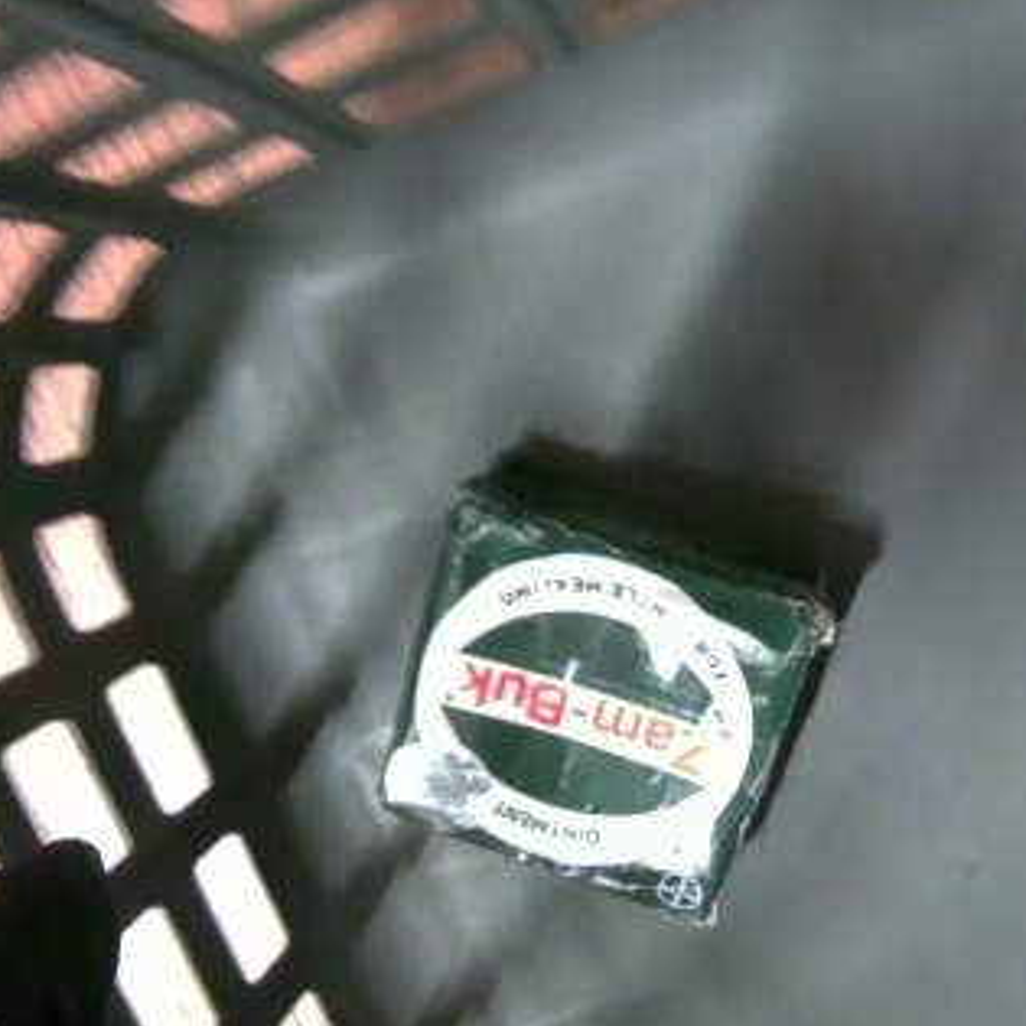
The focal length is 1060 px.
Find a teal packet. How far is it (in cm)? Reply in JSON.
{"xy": [617, 646], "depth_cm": 17.1}
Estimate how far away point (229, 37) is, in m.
0.119
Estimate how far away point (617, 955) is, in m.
0.212
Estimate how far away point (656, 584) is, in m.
0.167
